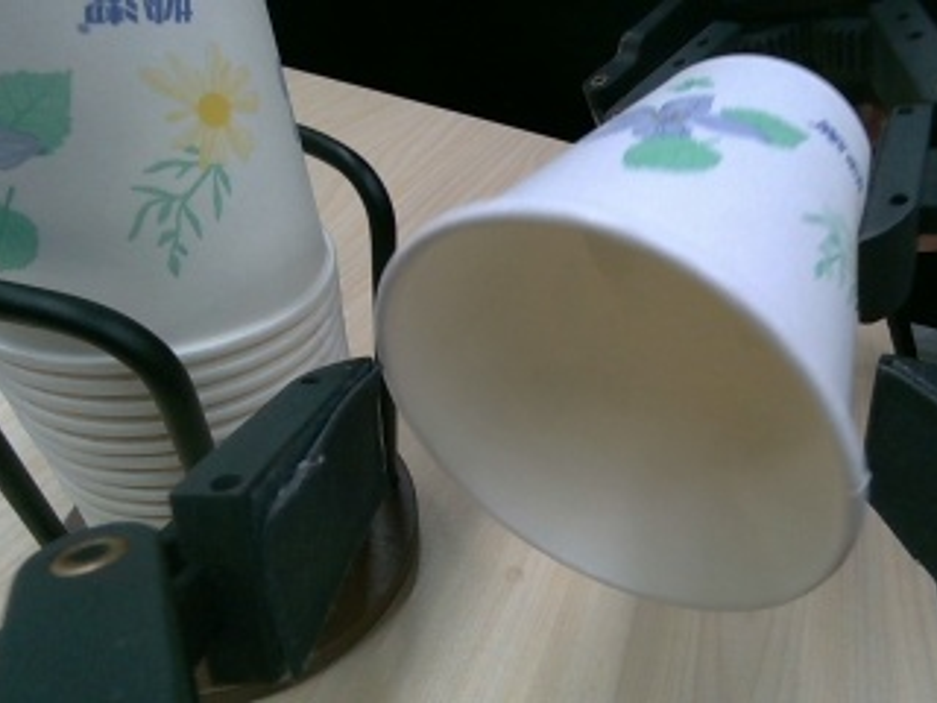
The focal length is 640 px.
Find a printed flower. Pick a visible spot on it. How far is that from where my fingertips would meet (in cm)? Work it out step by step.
Where the fingertips would meet: pixel (617, 394), depth ≈ 11.4 cm
Printed flower: pixel (212, 95), depth ≈ 10.5 cm
Forward = object depth − fingertip depth = 10.5 − 11.4 = -0.9 cm
Right of the fingertips ≈ -6.8 cm
Down from the fingertips ≈ -5.0 cm
Total distance = √(forward² + right² + down²) = √((-0.9)² + (-6.8)² + (-5.0)²) = 8.5 cm
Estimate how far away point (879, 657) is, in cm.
21.6
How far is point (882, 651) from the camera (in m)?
0.218
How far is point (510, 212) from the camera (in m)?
0.072
